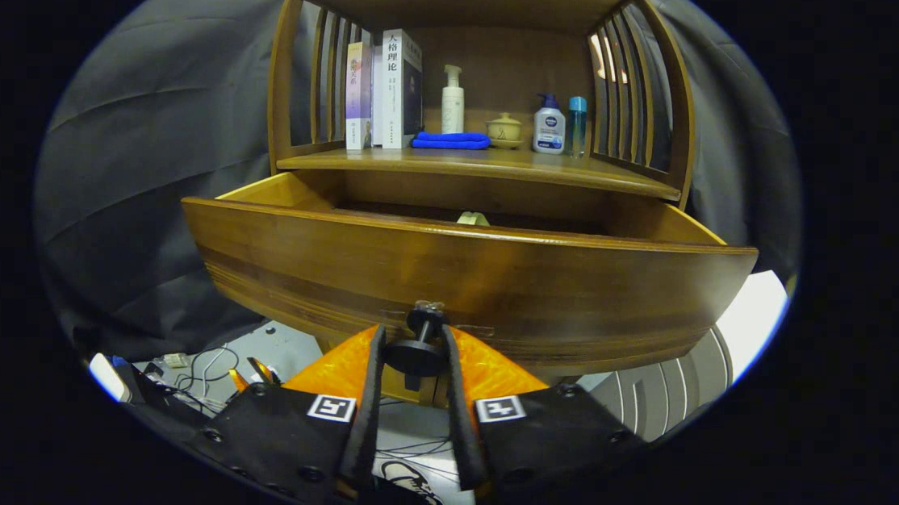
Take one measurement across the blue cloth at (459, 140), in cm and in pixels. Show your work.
Real size ≈ 13.2 cm
Edges: (413, 139), (490, 141)
Size in the image = √((490 - 413)² + (141 - 139)²) = 77 px
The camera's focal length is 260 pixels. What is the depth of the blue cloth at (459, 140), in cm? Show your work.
Depth = focal length × real size / size in the image = 260 × 13.2 / 77 = 44.6 cm
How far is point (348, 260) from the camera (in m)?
0.157
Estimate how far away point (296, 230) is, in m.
0.157
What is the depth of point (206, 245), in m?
0.204
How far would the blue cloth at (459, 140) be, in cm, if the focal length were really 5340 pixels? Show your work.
Depth = focal length × real size / size in the image = 5340 × 13.2 / 77 = 915.4 cm
